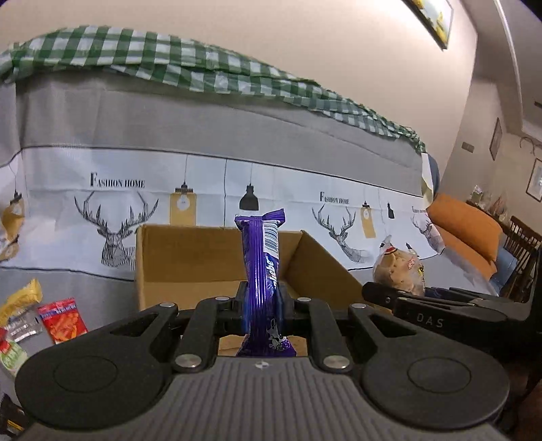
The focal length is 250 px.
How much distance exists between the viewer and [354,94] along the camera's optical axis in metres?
0.88

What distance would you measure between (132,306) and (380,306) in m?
0.33

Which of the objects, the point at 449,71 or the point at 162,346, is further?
the point at 449,71

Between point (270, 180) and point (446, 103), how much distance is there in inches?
61.85

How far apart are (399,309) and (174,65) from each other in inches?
22.56

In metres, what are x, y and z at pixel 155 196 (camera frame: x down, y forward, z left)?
(-0.069, 0.513, 0.238)

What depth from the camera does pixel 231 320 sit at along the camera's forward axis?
0.307ft

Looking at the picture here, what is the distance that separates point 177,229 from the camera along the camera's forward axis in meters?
0.32

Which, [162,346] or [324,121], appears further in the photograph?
[324,121]

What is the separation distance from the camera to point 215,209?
577mm

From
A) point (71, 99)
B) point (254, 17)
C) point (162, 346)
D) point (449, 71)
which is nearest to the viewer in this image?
point (162, 346)

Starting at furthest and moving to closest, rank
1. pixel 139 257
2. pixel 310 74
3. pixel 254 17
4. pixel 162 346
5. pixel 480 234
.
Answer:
pixel 480 234 → pixel 310 74 → pixel 254 17 → pixel 139 257 → pixel 162 346

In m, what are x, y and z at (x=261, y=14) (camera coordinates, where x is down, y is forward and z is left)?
(-0.665, 0.577, 0.009)

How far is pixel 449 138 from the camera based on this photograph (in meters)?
1.45

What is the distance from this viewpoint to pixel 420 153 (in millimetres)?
1068

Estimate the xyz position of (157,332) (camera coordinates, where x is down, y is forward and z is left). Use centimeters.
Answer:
(3.3, 7.0, 3.4)

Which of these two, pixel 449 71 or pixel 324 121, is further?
pixel 449 71

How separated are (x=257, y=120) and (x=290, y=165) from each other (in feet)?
0.51

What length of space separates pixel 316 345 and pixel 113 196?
0.53m

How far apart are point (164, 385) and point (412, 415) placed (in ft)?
0.19

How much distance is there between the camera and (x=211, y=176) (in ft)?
1.85

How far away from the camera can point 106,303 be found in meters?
0.31

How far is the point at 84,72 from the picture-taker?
0.34 m
